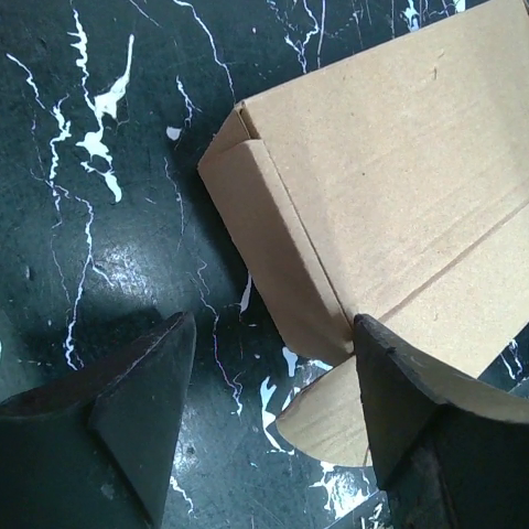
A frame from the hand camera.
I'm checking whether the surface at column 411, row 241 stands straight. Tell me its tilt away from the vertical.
~86 deg
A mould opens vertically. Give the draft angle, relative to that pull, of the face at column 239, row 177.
~0 deg
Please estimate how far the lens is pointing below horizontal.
~62 deg
